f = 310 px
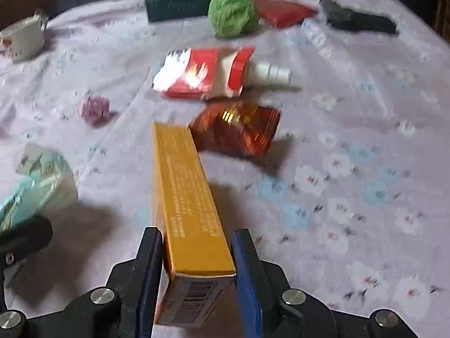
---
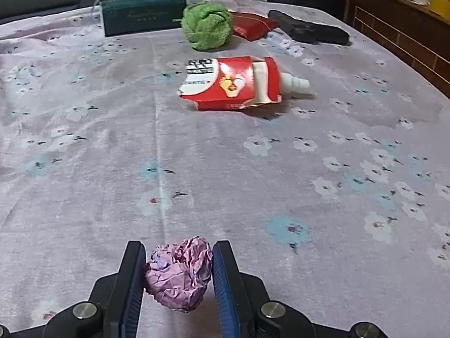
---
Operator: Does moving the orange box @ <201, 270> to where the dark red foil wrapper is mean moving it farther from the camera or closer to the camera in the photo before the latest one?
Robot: farther
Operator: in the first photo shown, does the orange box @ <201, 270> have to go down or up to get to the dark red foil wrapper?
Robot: up
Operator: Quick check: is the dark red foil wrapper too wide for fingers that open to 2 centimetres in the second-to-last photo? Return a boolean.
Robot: True
